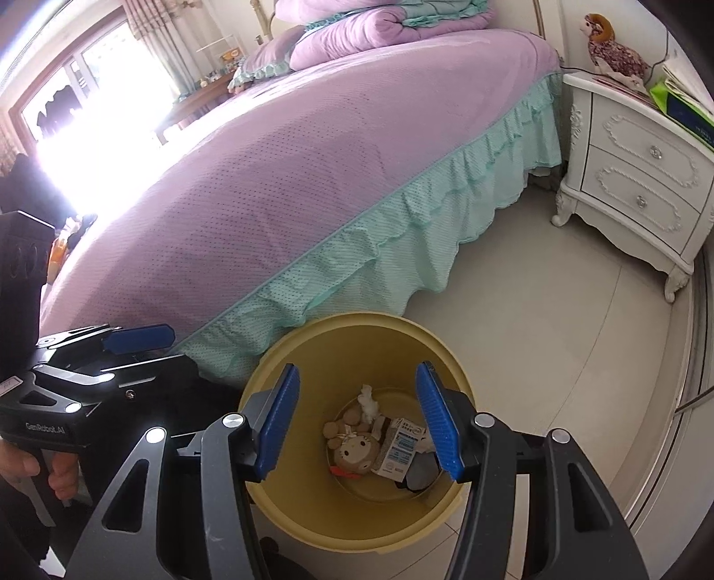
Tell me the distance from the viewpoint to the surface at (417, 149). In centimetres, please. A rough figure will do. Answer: 32 cm
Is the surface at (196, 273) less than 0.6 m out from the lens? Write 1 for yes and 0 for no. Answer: 1
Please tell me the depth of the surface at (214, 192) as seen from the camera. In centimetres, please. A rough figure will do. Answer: 22 cm
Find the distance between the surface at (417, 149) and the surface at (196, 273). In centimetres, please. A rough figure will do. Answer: 31 cm
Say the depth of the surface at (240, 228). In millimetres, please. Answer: 249 mm
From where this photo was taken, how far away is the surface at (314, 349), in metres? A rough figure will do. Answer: 0.38 m
